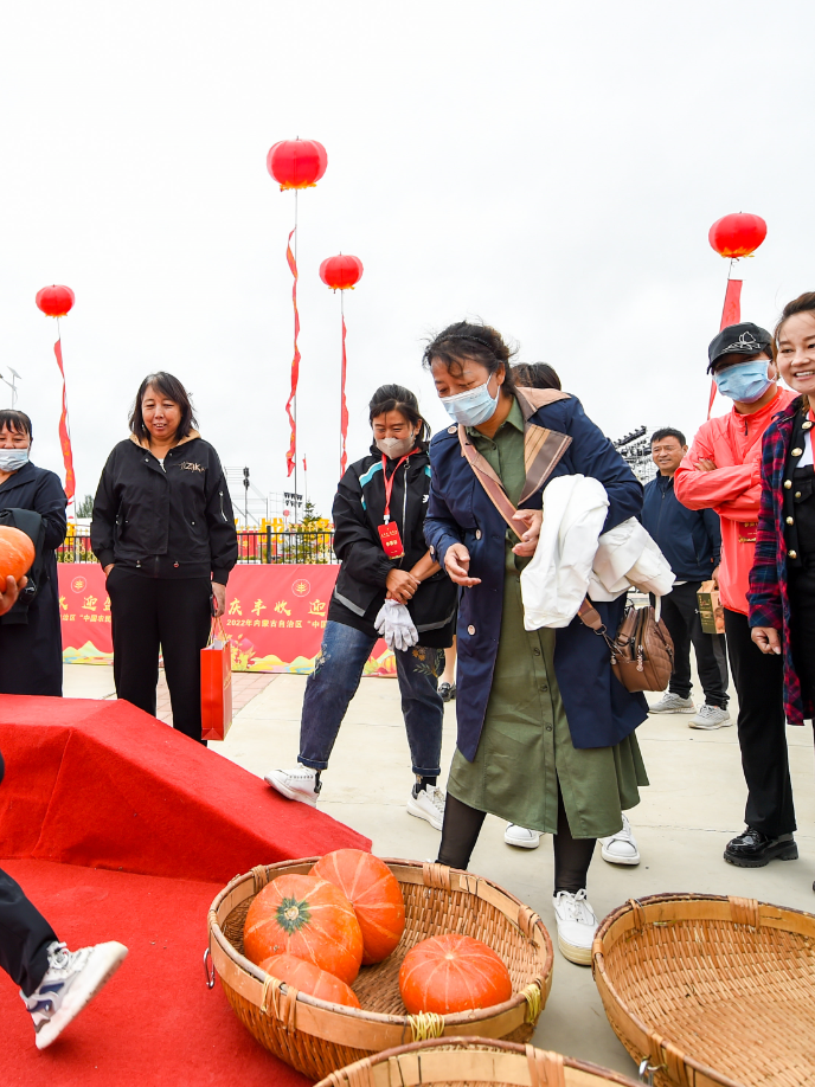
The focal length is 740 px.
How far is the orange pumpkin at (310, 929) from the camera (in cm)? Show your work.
Edges: (243, 935), (363, 935)
True size ≈ 28.7 cm
Apparent size = 363 - 243 = 120 px
Depth = focal length * true size / apparent size = 740 * 28.7 / 120 = 177.0 cm
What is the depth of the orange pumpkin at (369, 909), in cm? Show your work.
Edges: (332, 851), (390, 952)
True size ≈ 30.7 cm
Apparent size = sqrt((390 - 332)^2 + (952 - 851)^2) = 116 px
Depth = focal length * true size / apparent size = 740 * 30.7 / 116 = 195.8 cm
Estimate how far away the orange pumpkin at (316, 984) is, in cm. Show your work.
Edges: (266, 957), (361, 1004)
True size ≈ 22.5 cm
Apparent size = sqrt((361 - 266)^2 + (1004 - 957)^2) = 106 px
Depth = focal length * true size / apparent size = 740 * 22.5 / 106 = 157.1 cm
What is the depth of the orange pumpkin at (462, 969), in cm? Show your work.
Edges: (398, 979), (511, 979)
True size ≈ 24.5 cm
Apparent size = 511 - 398 = 113 px
Depth = focal length * true size / apparent size = 740 * 24.5 / 113 = 160.4 cm
